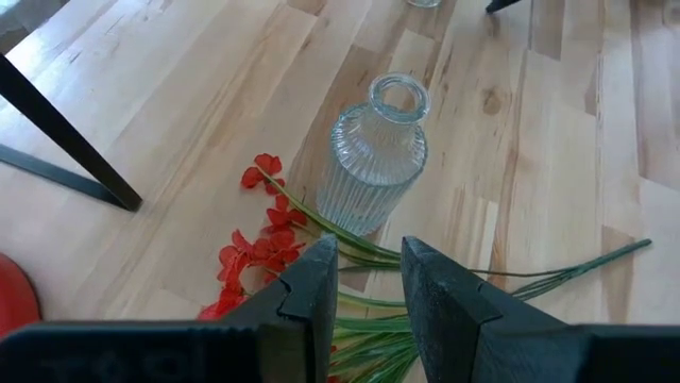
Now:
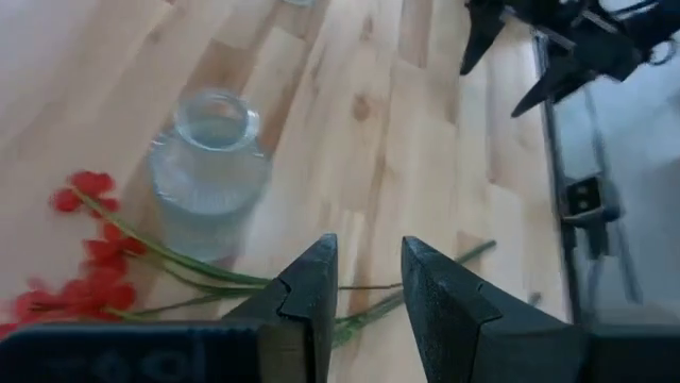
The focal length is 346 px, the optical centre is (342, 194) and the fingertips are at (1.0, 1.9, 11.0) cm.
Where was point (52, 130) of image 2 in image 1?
[239, 123]
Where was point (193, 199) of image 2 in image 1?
[370, 169]
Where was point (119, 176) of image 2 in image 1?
[285, 160]
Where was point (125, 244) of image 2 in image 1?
[292, 216]
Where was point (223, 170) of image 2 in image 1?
[397, 144]
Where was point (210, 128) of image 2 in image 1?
[395, 104]
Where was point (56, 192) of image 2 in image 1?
[246, 169]
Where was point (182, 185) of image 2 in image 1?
[362, 155]
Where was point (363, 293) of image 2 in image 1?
[501, 279]
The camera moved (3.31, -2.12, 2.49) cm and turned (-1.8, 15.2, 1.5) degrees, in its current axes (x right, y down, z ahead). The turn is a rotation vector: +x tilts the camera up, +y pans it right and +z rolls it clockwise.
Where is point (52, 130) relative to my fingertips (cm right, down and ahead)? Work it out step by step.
Match in image 1: (239, 123)
Lens distortion: small
Without the rotation = (239, 123) rotated by (1.8, -15.2, -1.5) degrees = (124, 106)
Parallax in x = 124 − 52 = 72 px
Pixels from centre = 124 − 342 = -218 px
Depth = (focal length × move right − pixels from centre × move ahead) ÷ parallax = (346 × 3.31 − (-218) × 2.49) ÷ 72 = (1145.26 − (-542.82)) ÷ 72 = 1688.08 ÷ 72 = 23.4 cm
Right of the camera ≈ -19.9 cm
Down from the camera ≈ -4.5 cm
Offset = (right, down, depth) − fingertips = (-19.9, -4.5, 23.4) − (1.0, 1.9, 11.0) = (-20.9, -6.4, 12.4) cm
Between the fingers? no
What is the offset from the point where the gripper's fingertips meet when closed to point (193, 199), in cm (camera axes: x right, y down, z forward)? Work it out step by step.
Match in image 1: (370, 169)
Lens distortion: small
Without the rotation = (370, 169) rotated by (1.8, -15.2, -1.5) degrees = (277, 158)
Parallax in x = 277 − 193 = 84 px
Pixels from centre = 277 − 342 = -65 px
Depth = (focal length × move right − pixels from centre × move ahead) ÷ parallax = (346 × 3.31 − (-65) × 2.49) ÷ 84 = (1145.26 − (-161.85)) ÷ 84 = 1307.11 ÷ 84 = 15.6 cm
Right of the camera = (x − centre x) × depth ÷ focal length = (193 − 342) × 15.6 ÷ 346 = -6.7 cm
Down from the camera = (y − centre y) × depth ÷ focal length = (199 − 194) × 15.6 ÷ 346 = 0.2 cm
Offset = (right, down, depth) − fingertips = (-6.7, 0.2, 15.6) − (1.0, 1.9, 11.0) = (-7.7, -1.7, 4.6) cm
Between the fingers? no
